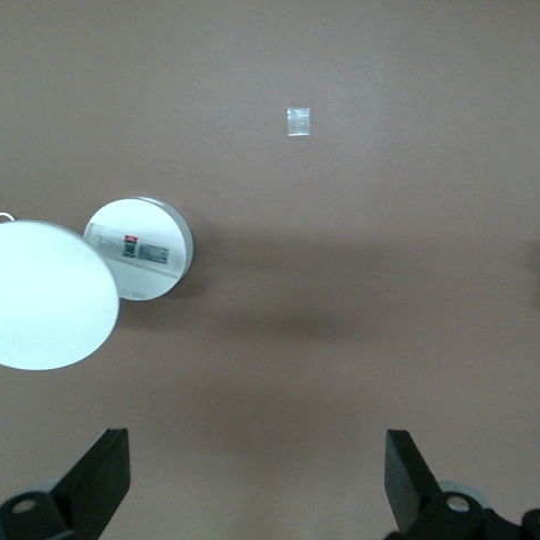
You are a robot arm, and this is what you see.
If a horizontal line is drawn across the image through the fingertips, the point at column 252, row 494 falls below it.
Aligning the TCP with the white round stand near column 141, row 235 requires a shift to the left.
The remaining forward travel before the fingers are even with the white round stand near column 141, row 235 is 33.7 centimeters.
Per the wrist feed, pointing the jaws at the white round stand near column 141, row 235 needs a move up.
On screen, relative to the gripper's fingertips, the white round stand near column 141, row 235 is higher.
